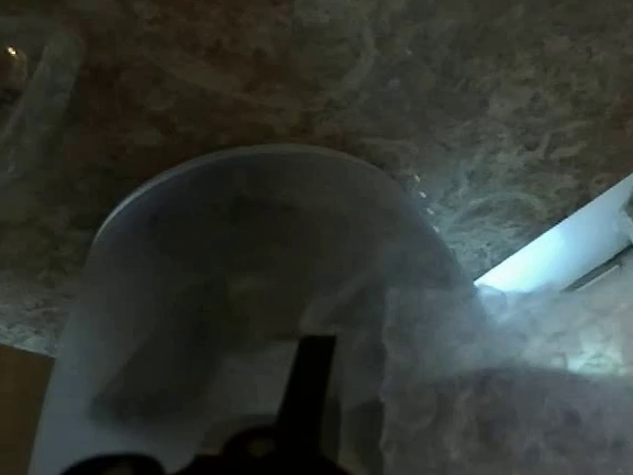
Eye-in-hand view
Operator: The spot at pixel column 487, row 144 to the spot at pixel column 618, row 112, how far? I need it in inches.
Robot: approximately 2.6 inches
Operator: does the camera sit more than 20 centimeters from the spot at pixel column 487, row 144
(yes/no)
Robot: yes
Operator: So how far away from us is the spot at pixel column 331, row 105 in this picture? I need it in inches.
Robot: approximately 13.4 inches
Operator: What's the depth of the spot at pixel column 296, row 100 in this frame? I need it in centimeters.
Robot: approximately 33.7 centimeters
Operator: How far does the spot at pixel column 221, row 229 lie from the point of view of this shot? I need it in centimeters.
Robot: approximately 30.8 centimeters
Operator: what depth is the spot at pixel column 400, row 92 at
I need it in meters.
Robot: approximately 0.343 meters
